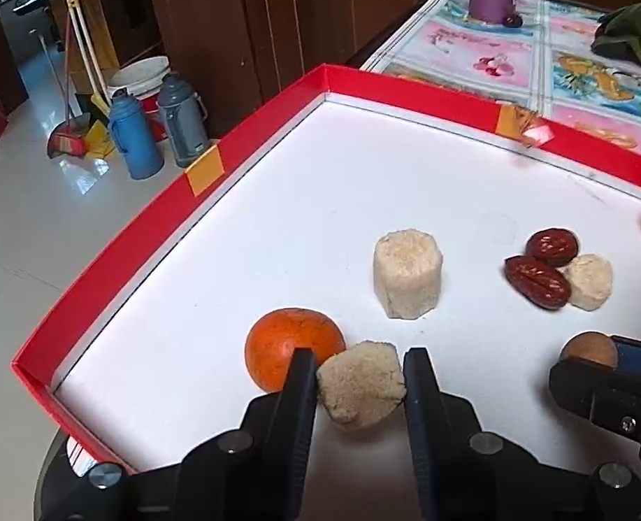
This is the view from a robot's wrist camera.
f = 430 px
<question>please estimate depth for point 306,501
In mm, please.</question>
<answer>123mm</answer>
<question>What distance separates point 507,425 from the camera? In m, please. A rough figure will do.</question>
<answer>0.13m</answer>
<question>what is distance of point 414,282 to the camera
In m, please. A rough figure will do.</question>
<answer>0.15m</answer>
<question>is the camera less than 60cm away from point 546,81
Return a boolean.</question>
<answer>true</answer>
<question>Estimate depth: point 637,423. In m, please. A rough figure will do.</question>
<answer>0.08m</answer>
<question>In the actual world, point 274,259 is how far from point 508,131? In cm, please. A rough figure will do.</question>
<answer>16cm</answer>
